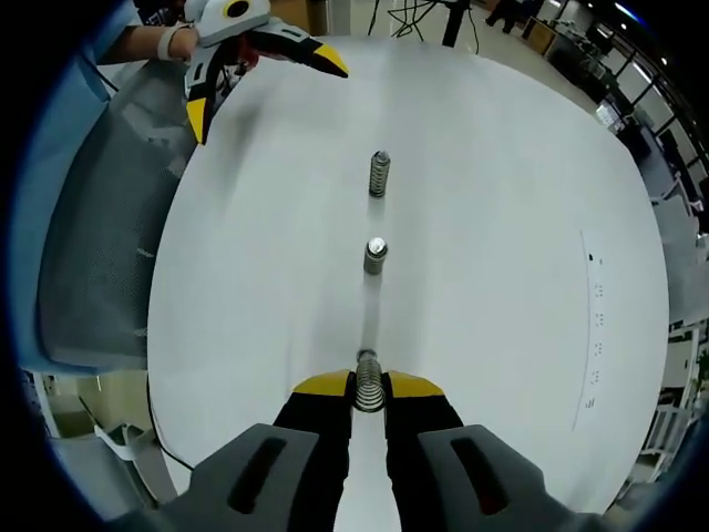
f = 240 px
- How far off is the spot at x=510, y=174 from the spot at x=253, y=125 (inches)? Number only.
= 13.4
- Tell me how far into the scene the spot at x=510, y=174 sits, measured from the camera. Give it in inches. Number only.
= 9.4
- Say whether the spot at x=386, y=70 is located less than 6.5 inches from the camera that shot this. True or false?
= false
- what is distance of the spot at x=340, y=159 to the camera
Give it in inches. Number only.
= 9.2
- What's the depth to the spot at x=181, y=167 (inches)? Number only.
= 9.5
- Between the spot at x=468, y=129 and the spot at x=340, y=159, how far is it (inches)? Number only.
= 7.1
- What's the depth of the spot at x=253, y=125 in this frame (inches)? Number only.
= 9.6
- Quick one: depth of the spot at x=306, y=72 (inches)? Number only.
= 10.8
